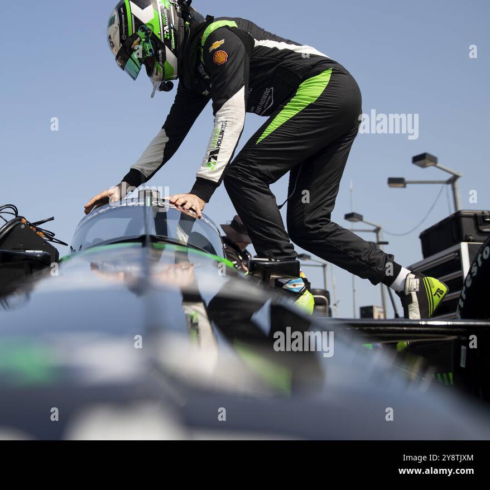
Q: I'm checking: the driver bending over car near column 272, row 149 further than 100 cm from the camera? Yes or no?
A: Yes.
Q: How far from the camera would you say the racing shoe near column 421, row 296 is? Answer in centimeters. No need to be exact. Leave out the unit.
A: 254
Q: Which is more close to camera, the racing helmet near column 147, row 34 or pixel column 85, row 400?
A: pixel column 85, row 400
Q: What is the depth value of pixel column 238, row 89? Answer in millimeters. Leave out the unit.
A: 2539
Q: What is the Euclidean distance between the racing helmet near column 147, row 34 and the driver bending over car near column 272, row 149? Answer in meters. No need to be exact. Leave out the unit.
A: 0.56
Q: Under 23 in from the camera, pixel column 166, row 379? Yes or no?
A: No.
